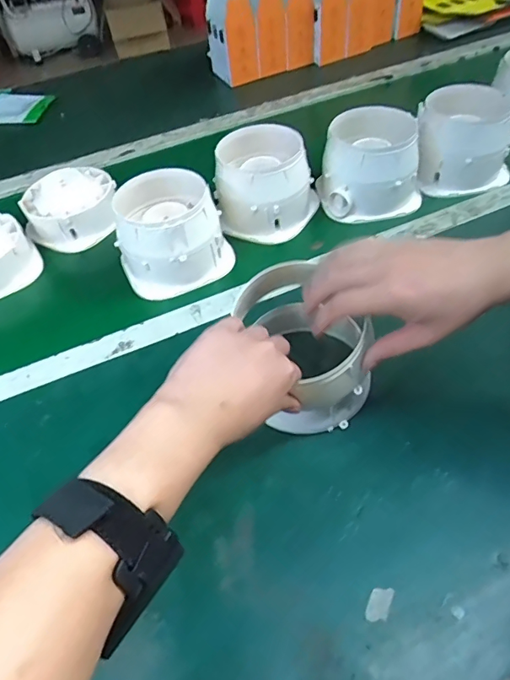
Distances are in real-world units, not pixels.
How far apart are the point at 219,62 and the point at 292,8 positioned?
0.563ft

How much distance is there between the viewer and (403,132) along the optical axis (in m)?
0.627

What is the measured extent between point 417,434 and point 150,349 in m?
0.286

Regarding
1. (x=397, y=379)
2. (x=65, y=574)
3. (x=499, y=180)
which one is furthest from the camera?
(x=499, y=180)

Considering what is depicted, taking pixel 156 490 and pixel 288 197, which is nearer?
pixel 156 490

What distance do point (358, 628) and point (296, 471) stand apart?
123 mm

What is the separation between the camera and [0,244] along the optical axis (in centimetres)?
60.0

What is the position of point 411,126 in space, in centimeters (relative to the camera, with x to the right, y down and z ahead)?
(20.5, -27.8, 61.0)

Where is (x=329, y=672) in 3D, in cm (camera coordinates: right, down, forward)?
(5.0, 22.4, 31.3)

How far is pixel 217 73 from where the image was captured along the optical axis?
0.975 metres

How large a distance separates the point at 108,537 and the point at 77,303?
0.525 m

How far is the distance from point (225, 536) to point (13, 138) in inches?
35.55

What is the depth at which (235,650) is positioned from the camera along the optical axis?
32.9 centimetres

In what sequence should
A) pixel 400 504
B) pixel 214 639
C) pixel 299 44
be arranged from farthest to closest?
pixel 299 44
pixel 400 504
pixel 214 639

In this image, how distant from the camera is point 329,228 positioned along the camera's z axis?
0.648m

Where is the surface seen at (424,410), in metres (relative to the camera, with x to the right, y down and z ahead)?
(0.159, 0.066, 0.437)

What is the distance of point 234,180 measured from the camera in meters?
0.590

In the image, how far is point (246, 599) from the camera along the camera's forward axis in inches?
13.60

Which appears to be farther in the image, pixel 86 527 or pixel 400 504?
pixel 400 504

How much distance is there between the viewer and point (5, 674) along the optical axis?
165 mm

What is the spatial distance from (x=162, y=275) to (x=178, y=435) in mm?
340

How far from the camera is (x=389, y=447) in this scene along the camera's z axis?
1.364 feet

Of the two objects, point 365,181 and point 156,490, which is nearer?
point 156,490
